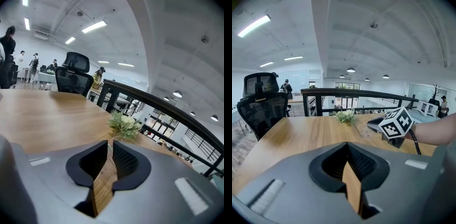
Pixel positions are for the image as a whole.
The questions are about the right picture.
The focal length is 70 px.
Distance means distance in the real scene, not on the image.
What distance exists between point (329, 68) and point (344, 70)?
55.98 inches

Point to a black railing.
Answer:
(354, 92)

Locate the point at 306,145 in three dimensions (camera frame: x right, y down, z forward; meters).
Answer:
(-0.206, 0.181, 0.312)

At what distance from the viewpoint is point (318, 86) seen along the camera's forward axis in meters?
4.74

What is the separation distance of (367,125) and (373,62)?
5.75 m

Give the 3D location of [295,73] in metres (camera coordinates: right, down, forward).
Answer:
(-3.336, -2.612, 3.585)

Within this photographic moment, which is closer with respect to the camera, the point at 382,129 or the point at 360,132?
the point at 382,129

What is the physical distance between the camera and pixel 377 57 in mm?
3375

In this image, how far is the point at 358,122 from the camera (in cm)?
57.8

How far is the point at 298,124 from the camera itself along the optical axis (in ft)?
1.61

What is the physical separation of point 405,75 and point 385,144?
6381 millimetres

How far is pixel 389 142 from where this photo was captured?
9.16 inches

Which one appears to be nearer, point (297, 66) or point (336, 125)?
point (336, 125)

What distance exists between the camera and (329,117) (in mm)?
652

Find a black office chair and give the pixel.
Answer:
(262,109)

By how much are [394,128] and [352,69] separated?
4272 mm

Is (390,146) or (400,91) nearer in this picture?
(390,146)

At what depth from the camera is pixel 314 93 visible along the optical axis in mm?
658

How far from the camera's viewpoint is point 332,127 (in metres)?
0.50
